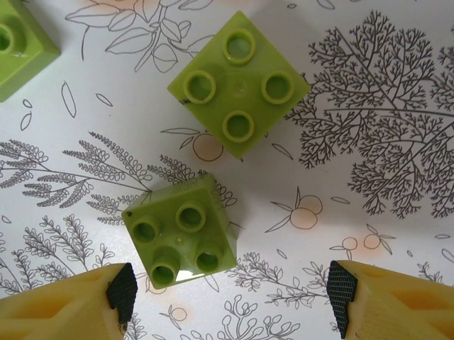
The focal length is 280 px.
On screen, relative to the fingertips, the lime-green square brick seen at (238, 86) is higher.
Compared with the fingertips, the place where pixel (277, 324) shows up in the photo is lower.
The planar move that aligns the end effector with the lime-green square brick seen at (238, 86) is 0 cm right and 6 cm up.
